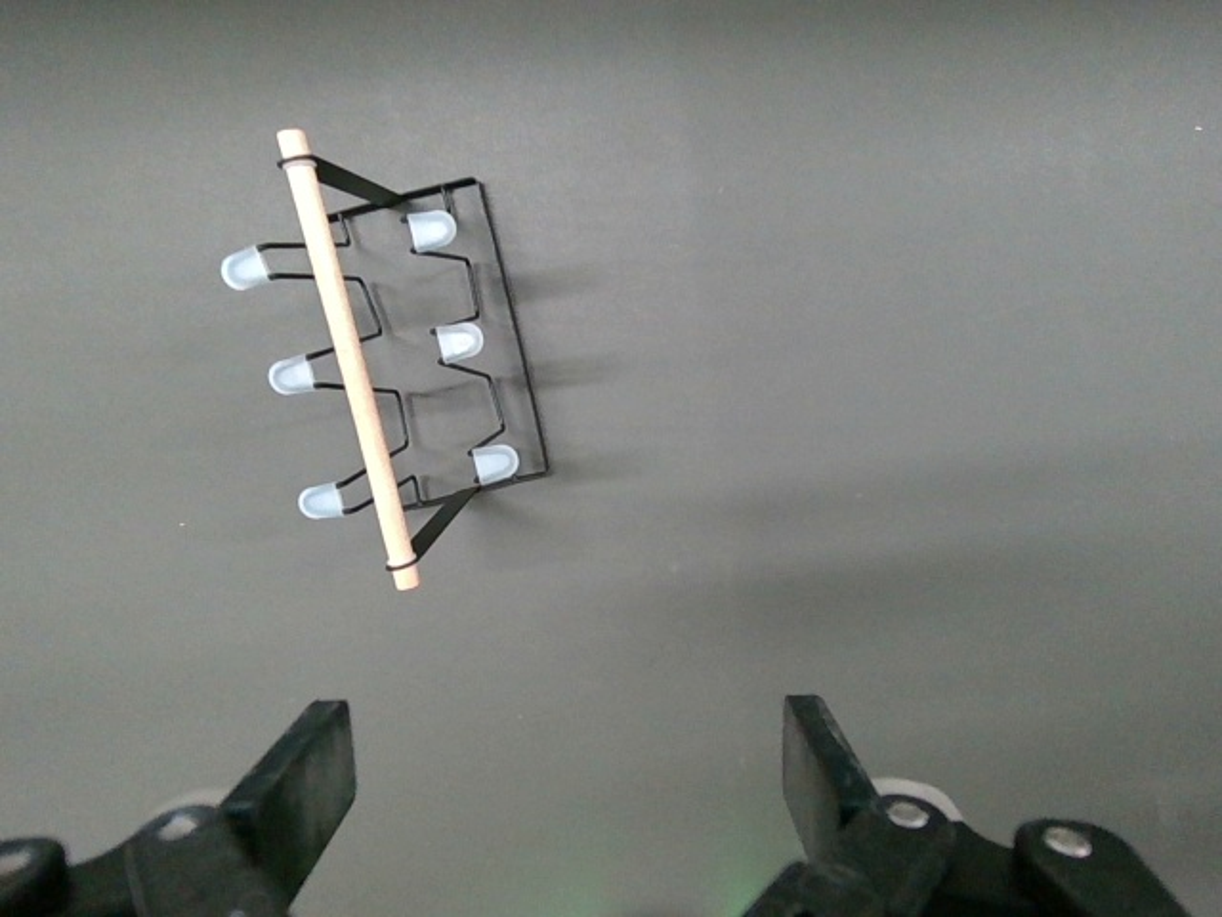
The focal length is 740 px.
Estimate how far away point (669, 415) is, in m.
0.573
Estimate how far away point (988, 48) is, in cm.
52.1
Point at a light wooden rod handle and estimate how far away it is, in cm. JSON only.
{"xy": [302, 180], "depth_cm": 37.3}
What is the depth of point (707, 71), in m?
0.526
